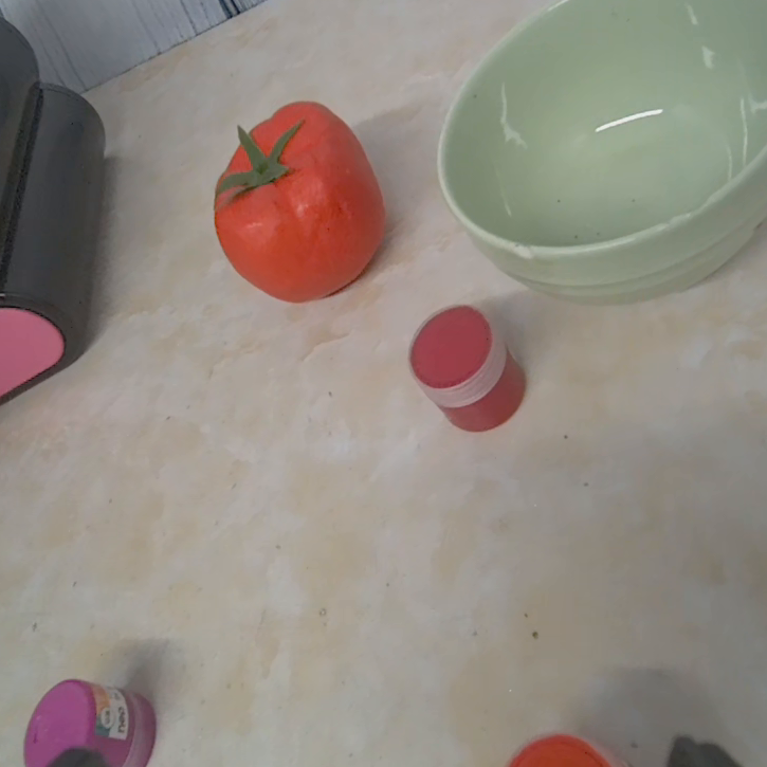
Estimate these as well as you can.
Set the gripper width for the tomato at (295,199): how wide is it? 2.8 inches.
between the magenta can at (84,715) and the tomato at (295,199) which is further from camera The tomato.
